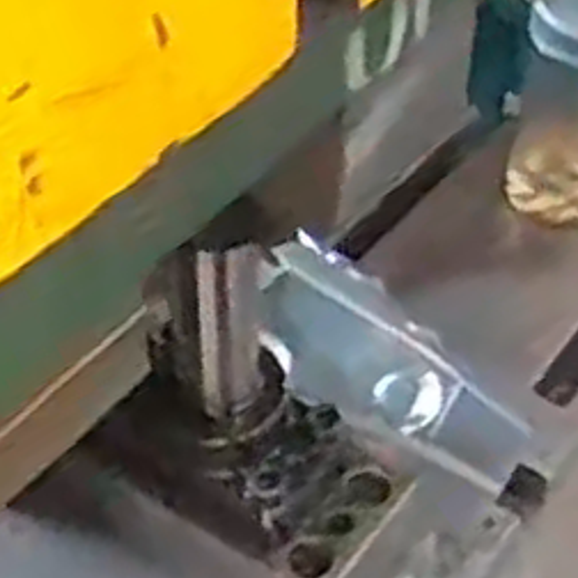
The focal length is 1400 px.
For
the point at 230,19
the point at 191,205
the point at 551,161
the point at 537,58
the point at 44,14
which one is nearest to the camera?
the point at 44,14

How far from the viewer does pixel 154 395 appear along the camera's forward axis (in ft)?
1.796

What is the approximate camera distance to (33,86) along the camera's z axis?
227mm

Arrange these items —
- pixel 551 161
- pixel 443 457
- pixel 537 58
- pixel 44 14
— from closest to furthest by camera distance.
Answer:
1. pixel 44 14
2. pixel 443 457
3. pixel 537 58
4. pixel 551 161

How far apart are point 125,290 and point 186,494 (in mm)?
227

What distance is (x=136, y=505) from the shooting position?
58.1 cm

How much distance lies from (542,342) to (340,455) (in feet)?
1.283

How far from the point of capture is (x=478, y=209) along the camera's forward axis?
36.13 inches

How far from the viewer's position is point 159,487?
22.15 inches

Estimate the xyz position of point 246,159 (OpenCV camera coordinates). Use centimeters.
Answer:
(-1.0, -3.1, 33.7)

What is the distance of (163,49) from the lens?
0.251 m

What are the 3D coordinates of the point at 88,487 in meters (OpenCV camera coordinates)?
(-0.082, 0.081, 0.593)

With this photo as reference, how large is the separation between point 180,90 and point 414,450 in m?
0.479

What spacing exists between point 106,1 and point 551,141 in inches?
29.95

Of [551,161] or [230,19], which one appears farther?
[551,161]

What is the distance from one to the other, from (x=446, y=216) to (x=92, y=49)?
0.688 metres

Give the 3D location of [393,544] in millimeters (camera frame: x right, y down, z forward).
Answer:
(44, 107, 597)

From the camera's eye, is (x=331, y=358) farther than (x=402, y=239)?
No

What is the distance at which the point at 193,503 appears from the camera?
21.84 inches

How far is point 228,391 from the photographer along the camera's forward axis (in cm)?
53.5

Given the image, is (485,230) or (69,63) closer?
(69,63)

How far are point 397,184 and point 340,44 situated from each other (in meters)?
0.561

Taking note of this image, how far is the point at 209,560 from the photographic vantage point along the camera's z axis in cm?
56.5
